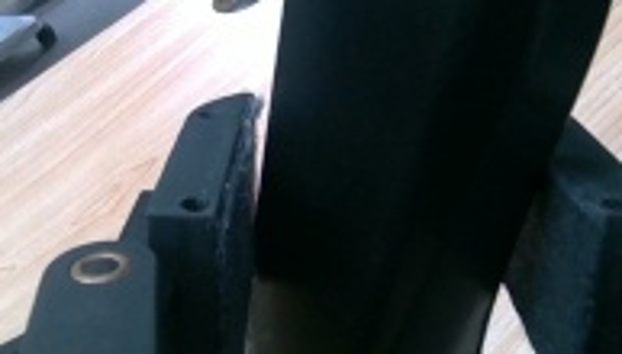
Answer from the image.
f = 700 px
Guess how far point column 539, row 281 is from the lens. Report lengths in cm. Answer in a sentence. Answer: Point column 539, row 281 sits about 8.7 centimeters away.
Guess how far point column 478, row 62 is from the lens. Report lengths in cm. Answer in a sentence. Answer: Point column 478, row 62 sits about 7.0 centimeters away.
Guess how far point column 252, row 17 is from the lens. Report lengths in cm. Answer in a sentence. Answer: Point column 252, row 17 sits about 49.2 centimeters away.
Guess how far point column 311, row 101 is from the lens. Report lengths in cm. Answer in a sentence. Answer: Point column 311, row 101 sits about 8.3 centimeters away.
Guess how far point column 362, row 349 is from the lens. Report lengths in cm. Answer in a sentence. Answer: Point column 362, row 349 sits about 8.2 centimeters away.
Guess how far point column 24, row 236 is from the lens. Report lengths in cm. Answer in a sentence. Answer: Point column 24, row 236 sits about 41.5 centimeters away.
What's the as-the-crow-flies distance from point column 252, row 17 to point column 304, row 284, in cm? Tell me briefly. Answer: Roughly 42.7 centimeters.
